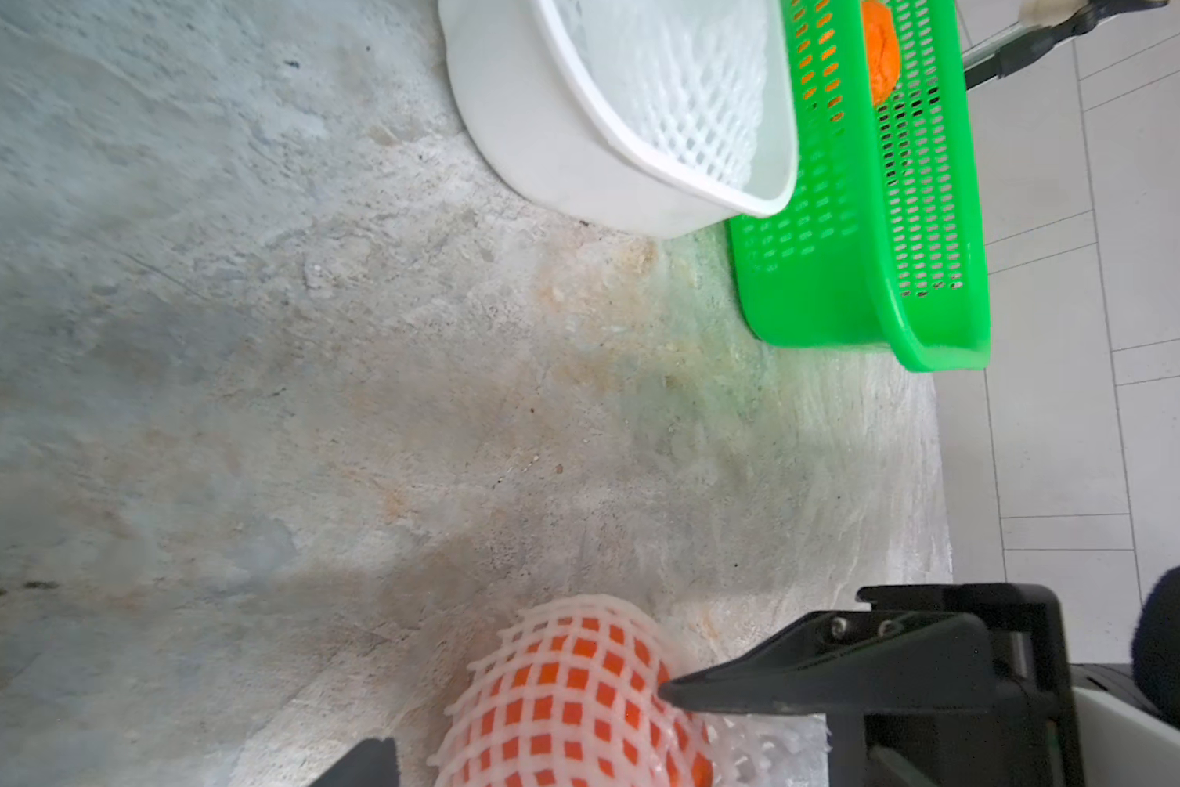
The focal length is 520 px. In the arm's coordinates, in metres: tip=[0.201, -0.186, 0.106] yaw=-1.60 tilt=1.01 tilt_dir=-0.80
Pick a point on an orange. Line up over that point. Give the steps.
Orange: pixel (691, 778)
Going straight down, the gripper lands at: (406, 680)
Error right in the image ≈ 0.047 m
Error up in the image ≈ -0.022 m
Image right, in the arm's axes = (cos(yaw), sin(yaw)) = (cos(-1.60), sin(-1.60)) = (-0.029, -1.000)
Image up, in the arm's axes = (-sin(yaw), cos(yaw)) = (1.000, -0.029)
Move = error right × image right + error up × image up = 0.047 × (-0.029, -1.000) + (-0.022) × (1.000, -0.029) = (-0.023, -0.046) m
New position = tip + move = (0.201, -0.186) + (-0.023, -0.046) = (0.178, -0.232) m
Length of the move = √((-0.023)² + (-0.046)²) = 0.051 m
Lined up before moving (within 0.02 m)? 0.051 ≥ 0.02, so no
